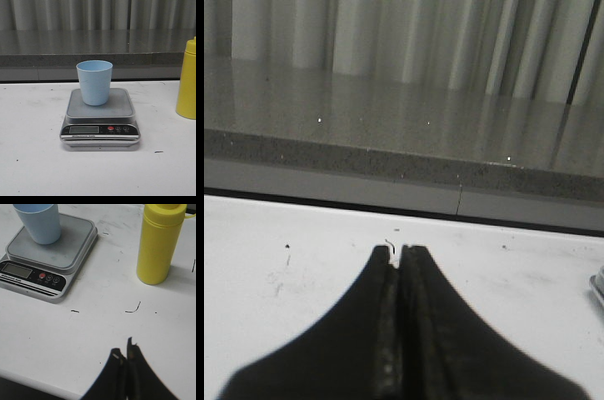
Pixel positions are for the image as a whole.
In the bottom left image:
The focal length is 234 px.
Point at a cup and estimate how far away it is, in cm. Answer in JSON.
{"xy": [38, 216], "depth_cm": 39.3}
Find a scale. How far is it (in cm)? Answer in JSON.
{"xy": [47, 254], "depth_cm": 45.0}
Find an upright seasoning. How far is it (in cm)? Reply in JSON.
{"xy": [160, 239], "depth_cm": 36.3}
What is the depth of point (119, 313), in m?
0.427
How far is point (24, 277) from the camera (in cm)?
43.9
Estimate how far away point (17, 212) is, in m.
0.395
